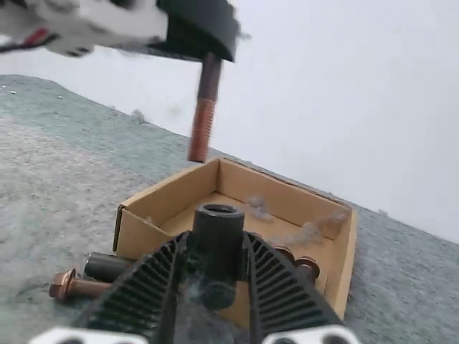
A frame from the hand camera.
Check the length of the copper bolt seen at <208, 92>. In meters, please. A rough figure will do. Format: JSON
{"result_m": 0.05}
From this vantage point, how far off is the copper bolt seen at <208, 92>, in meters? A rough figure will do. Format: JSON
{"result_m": 0.15}
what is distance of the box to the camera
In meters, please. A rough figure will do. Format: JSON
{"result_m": 0.28}
